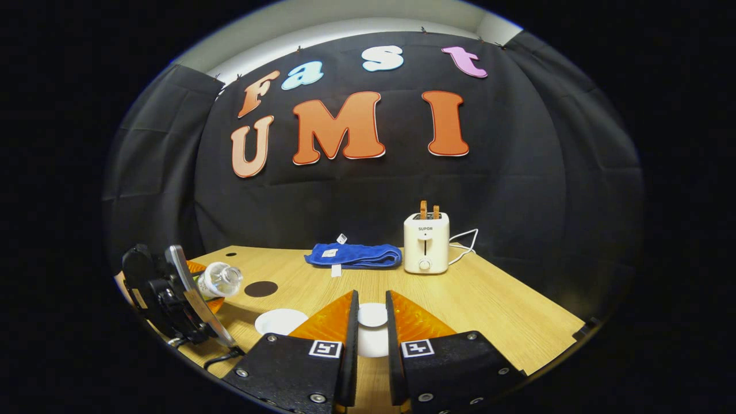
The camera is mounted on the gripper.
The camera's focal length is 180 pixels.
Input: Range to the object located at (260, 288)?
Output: 368 mm
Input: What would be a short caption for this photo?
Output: Gripper facing a toaster and folded towel
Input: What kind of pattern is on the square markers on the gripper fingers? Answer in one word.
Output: Black-and-white
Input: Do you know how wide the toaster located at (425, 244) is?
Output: 112 mm
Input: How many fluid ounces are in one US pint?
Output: There are 16 US fluid ounces in one US pint.
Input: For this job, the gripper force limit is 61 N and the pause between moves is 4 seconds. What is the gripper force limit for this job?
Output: 61 N
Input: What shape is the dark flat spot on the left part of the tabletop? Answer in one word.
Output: Round
